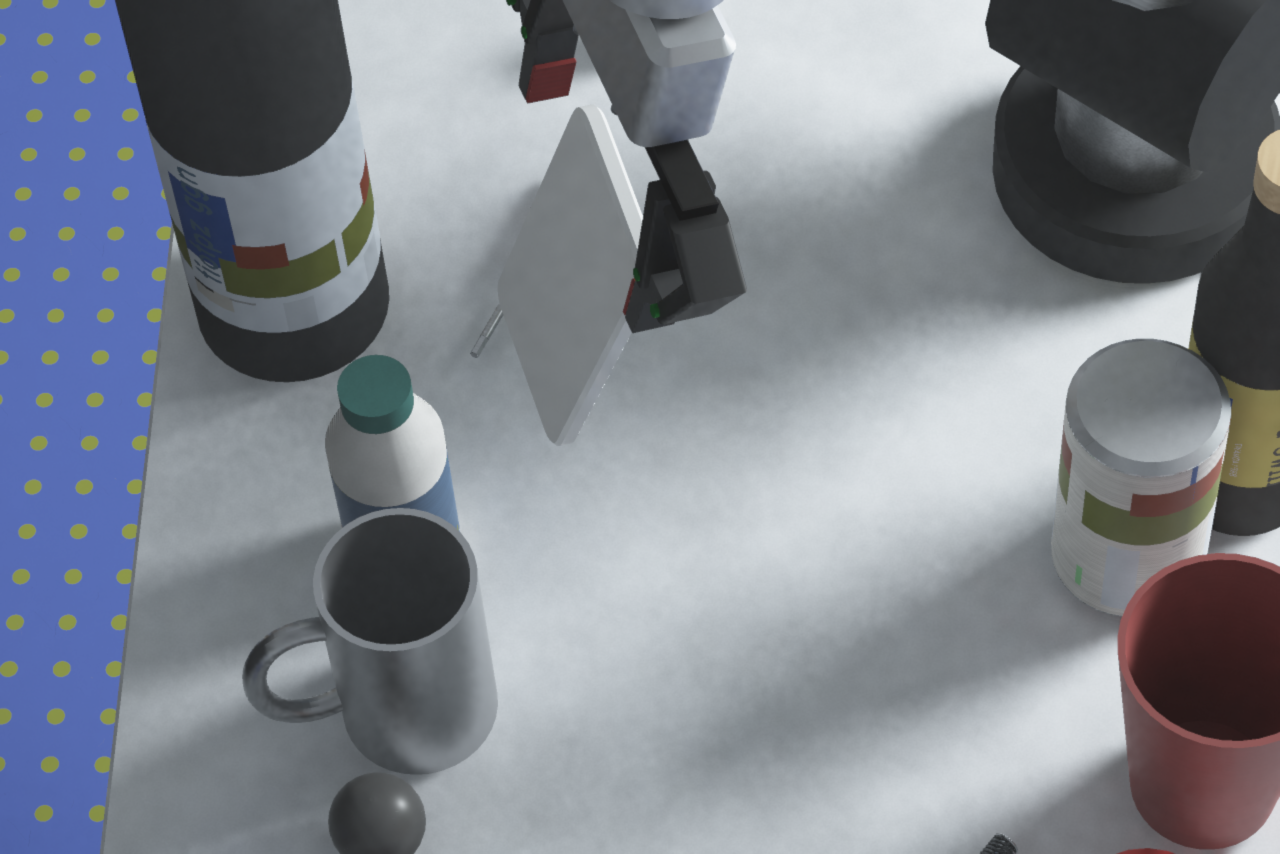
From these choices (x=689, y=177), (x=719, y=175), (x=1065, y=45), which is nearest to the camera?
(x=689, y=177)

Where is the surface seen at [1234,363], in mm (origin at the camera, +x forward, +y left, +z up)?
(1464, -239, 25)

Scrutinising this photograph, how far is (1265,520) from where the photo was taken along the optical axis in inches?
61.40

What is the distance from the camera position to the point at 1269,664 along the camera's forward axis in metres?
1.47

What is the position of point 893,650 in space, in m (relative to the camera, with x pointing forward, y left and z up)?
(1.546, -0.107, -0.095)

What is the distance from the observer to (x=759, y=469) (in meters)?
1.60

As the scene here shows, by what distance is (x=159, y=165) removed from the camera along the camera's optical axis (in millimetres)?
1535

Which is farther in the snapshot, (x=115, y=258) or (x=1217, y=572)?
(x=115, y=258)

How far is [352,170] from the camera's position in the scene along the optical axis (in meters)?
1.54

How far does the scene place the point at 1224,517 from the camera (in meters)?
1.56

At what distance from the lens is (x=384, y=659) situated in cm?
144.1

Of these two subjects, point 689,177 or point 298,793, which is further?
point 298,793

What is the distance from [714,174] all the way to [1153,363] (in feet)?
0.94

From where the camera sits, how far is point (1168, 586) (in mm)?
1436

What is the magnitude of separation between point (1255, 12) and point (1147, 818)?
0.34 meters

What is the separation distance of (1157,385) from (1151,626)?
9.8cm

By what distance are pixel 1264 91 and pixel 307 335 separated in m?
0.43
